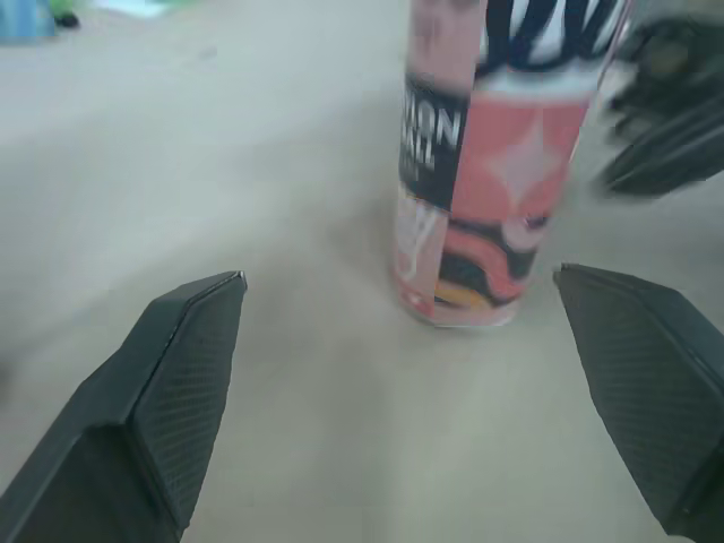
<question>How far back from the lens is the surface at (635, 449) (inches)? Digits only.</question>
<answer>2.9</answer>
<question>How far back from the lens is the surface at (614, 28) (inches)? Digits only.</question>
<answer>4.7</answer>
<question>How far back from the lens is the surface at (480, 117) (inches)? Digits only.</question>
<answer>5.1</answer>
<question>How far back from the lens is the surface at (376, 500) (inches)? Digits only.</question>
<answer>5.3</answer>
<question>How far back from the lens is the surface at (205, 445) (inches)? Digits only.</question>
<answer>2.9</answer>
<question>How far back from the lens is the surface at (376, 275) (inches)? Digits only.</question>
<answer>8.6</answer>
